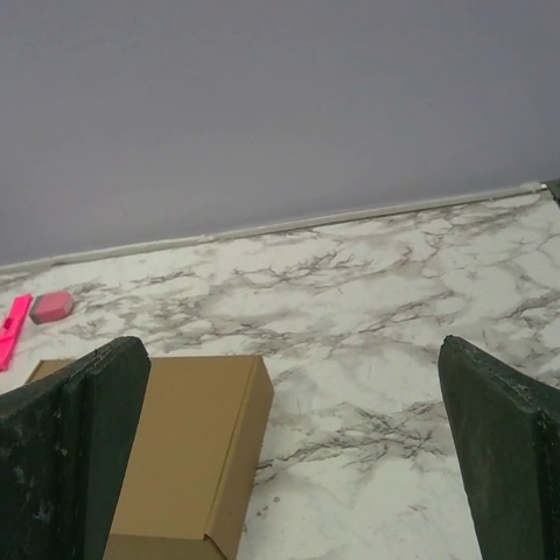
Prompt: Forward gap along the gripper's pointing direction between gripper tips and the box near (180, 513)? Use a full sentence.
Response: The gripper's remaining advance to be level with the box near (180, 513) is 3.3 cm.

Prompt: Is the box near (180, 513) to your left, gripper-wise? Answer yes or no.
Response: Yes

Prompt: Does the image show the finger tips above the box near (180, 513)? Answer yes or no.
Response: Yes.

